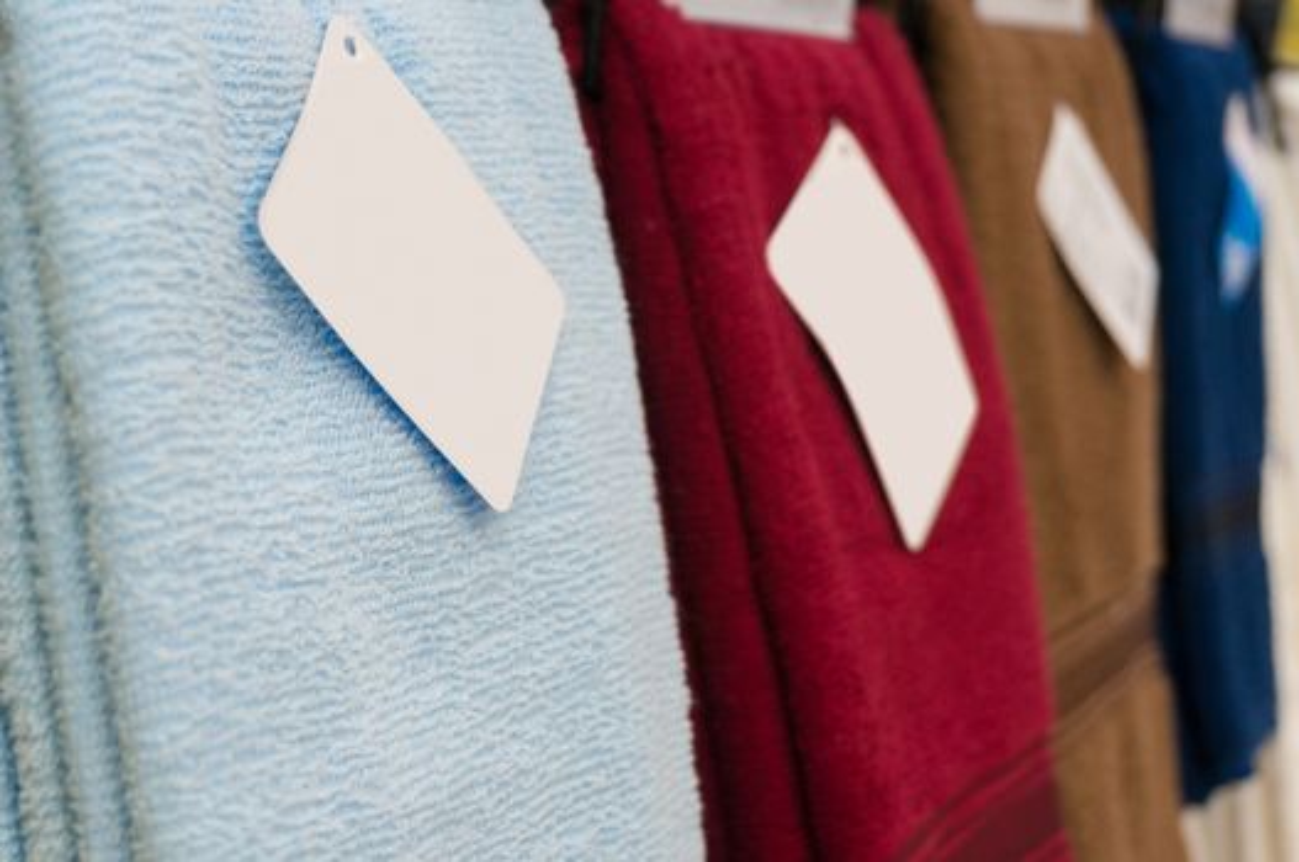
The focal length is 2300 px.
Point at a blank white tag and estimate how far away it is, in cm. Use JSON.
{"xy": [412, 264], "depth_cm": 44.3}
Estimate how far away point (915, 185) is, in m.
0.608
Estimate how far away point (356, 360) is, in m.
0.434
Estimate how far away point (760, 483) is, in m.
0.515
